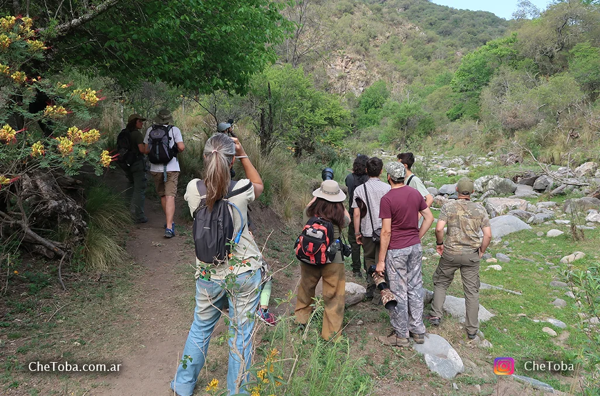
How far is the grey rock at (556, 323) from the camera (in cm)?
475.2
